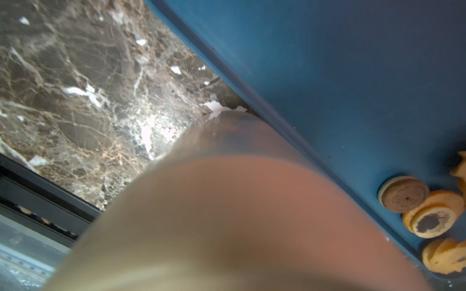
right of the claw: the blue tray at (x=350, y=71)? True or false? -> true
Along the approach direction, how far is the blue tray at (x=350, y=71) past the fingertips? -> Looking down the gripper's axis, the fingertips are behind the blue tray at (x=350, y=71) by 5.8 cm.
